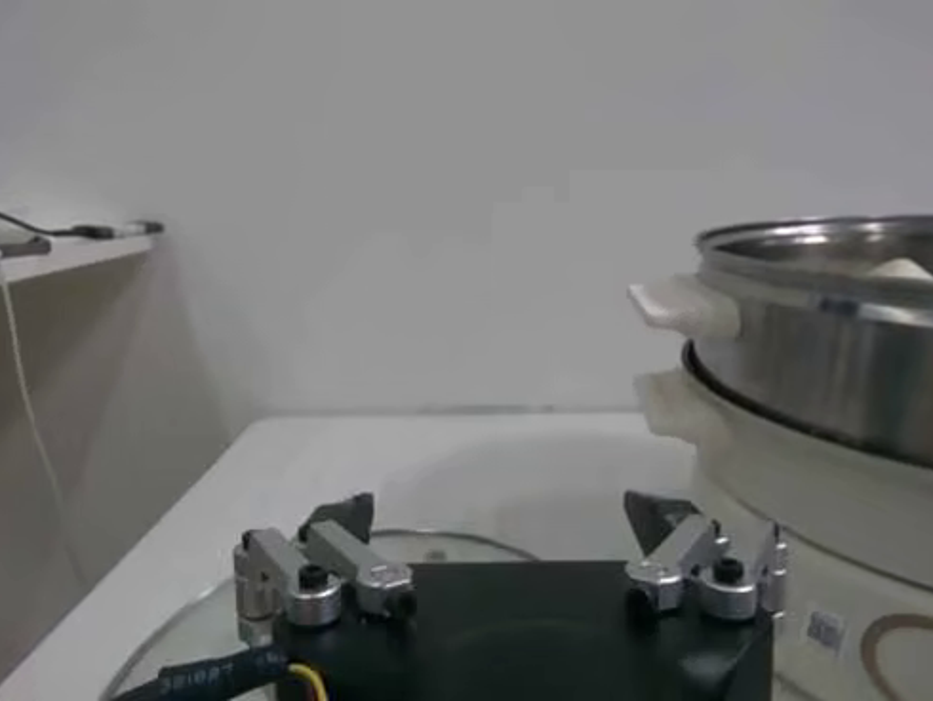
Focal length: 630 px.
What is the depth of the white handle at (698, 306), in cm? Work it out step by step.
Real size ≈ 5.0 cm
Endpoints: (635, 306), (735, 306)
Apparent size = 735 - 635 = 100 px
Distance = focal length · real size / apparent size = 630 · 5.0 / 100 = 31.5 cm
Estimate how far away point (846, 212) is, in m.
0.616
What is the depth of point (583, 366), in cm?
68.1
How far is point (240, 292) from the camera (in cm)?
68.3
